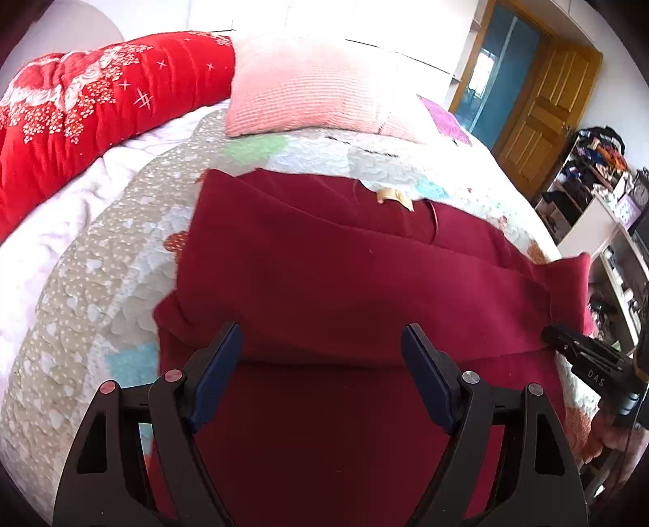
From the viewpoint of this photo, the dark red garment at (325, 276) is 17.2 cm away.
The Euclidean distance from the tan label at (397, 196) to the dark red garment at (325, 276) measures 16.5 cm.
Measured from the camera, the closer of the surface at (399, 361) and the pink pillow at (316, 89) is the surface at (399, 361).
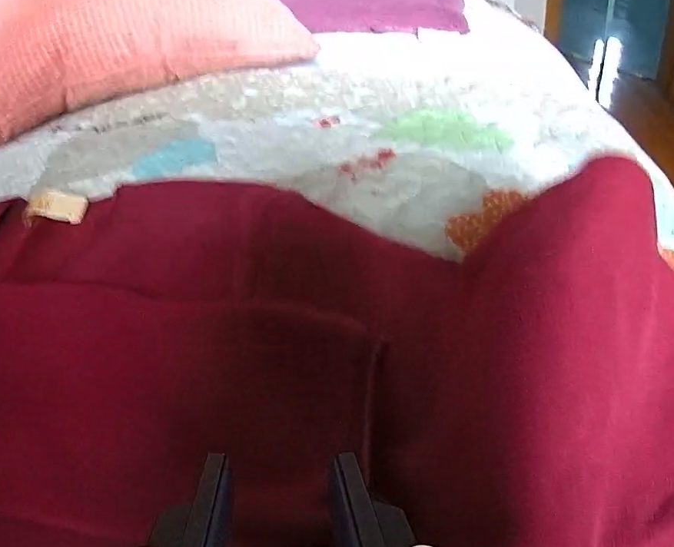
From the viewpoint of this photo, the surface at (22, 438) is 13.5 cm away.
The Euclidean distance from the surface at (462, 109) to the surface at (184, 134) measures 20.6 cm.
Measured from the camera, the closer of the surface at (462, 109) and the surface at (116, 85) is the surface at (462, 109).
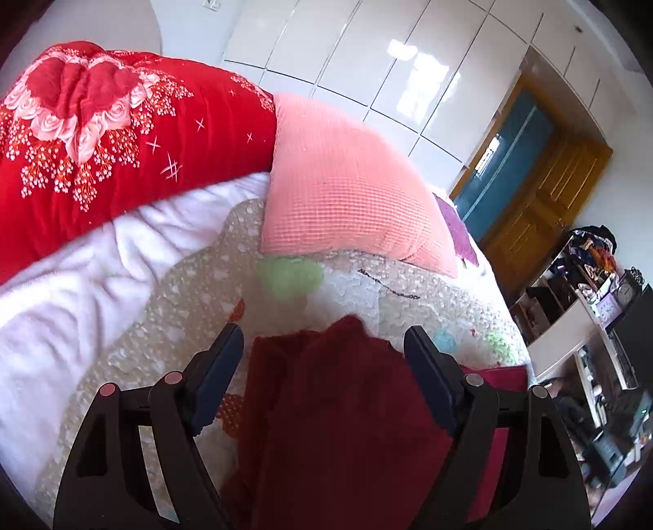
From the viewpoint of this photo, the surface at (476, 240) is 293.3 cm away.
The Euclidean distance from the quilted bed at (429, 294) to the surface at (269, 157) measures 41.3 cm.
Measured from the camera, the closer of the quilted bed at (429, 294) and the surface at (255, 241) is the surface at (255, 241).
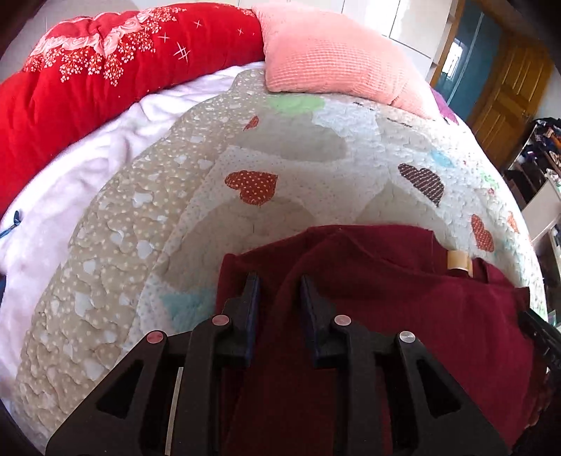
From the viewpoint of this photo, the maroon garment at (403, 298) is 11.9 cm away.
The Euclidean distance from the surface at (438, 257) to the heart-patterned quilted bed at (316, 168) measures 14.6 cm.
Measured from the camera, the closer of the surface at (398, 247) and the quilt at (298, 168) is the surface at (398, 247).
